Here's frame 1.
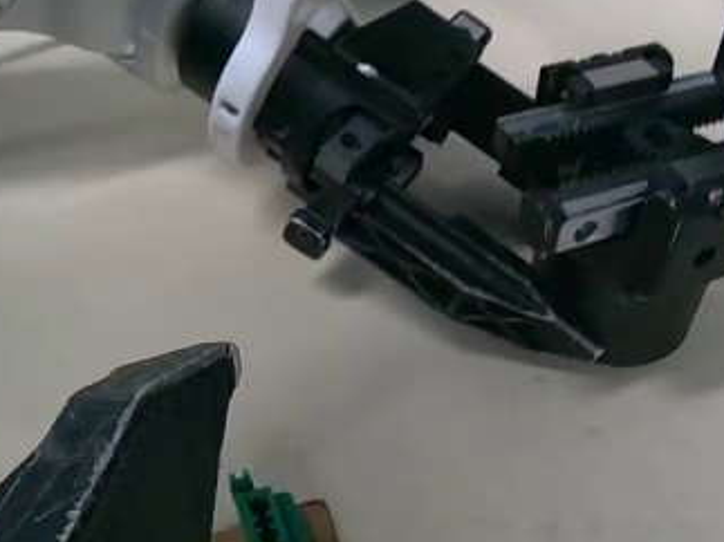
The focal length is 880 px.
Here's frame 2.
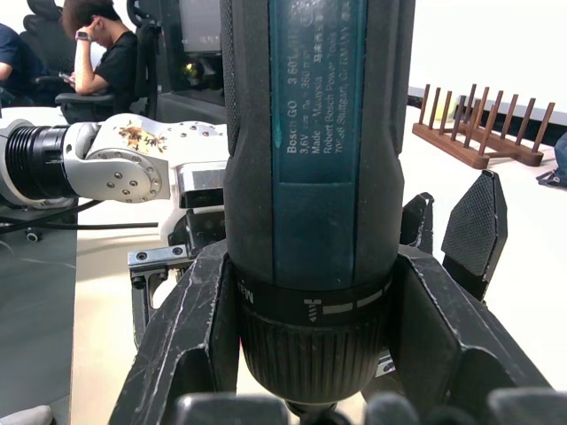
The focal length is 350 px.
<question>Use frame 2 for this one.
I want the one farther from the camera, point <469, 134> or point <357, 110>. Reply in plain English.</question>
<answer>Point <469, 134>, it's more distant.</answer>
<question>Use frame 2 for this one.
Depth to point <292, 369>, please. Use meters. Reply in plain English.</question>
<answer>Roughly 0.075 m.</answer>
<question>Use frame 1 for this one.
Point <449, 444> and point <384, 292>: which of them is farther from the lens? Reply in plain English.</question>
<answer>Point <384, 292> is farther.</answer>
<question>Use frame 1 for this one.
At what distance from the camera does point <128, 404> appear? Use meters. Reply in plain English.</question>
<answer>The camera is 0.079 m from point <128, 404>.</answer>
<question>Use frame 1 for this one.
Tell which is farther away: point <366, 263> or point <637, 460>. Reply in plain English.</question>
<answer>The more distant is point <366, 263>.</answer>
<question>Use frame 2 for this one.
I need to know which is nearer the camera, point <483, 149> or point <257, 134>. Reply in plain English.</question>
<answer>Point <257, 134>, by the look of it.</answer>
